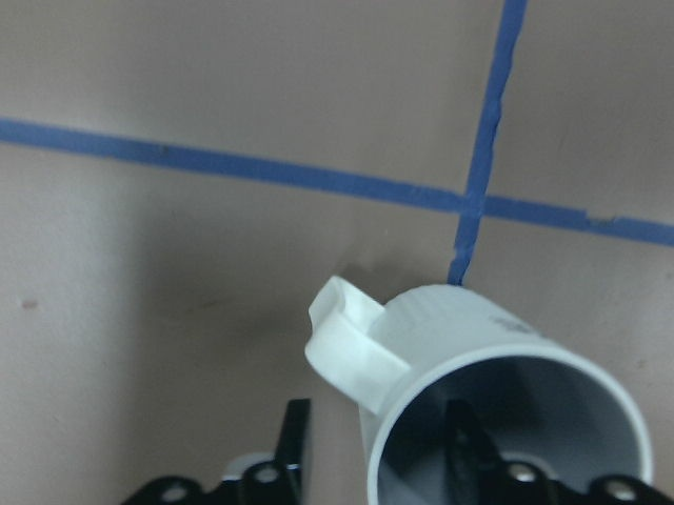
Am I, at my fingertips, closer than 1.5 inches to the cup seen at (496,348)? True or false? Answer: false
